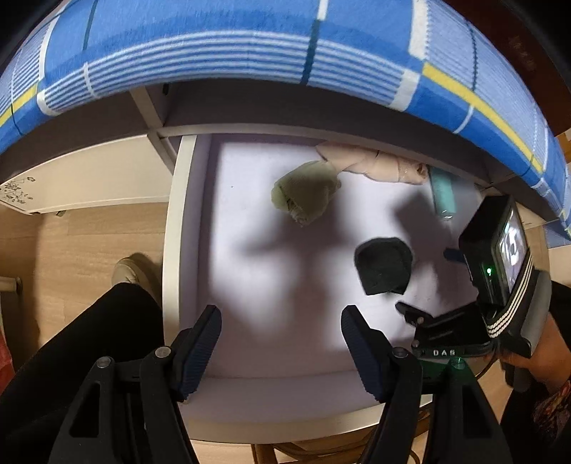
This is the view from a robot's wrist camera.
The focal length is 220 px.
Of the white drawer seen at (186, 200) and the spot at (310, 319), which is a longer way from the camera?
The spot at (310, 319).

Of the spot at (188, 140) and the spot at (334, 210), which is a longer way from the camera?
The spot at (334, 210).

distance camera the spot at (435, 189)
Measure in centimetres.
29.8 cm.

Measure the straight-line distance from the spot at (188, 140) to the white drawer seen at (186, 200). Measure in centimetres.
6.6 cm.

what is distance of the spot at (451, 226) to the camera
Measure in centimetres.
29.9 cm.

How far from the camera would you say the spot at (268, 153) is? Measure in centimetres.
28.0 cm.

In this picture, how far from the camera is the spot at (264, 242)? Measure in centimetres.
26.0 cm.

